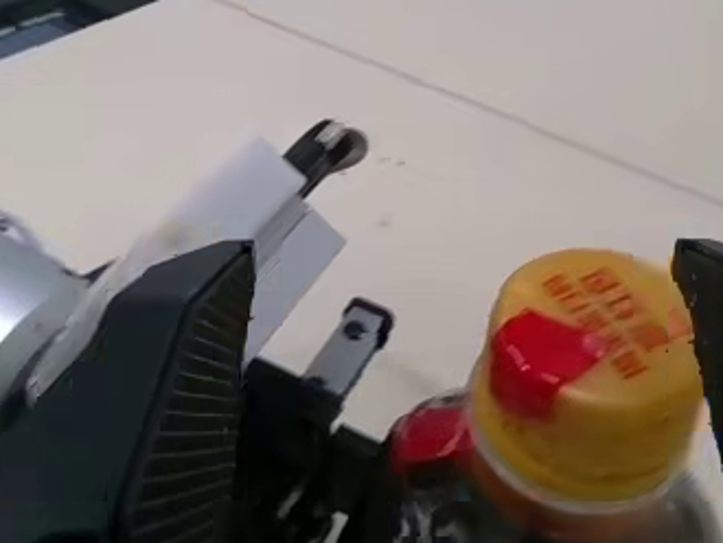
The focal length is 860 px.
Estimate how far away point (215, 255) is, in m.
0.092
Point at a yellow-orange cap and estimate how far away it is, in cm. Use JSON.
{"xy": [586, 384], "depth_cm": 10.3}
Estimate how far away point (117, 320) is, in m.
0.075
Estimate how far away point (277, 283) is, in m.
0.152
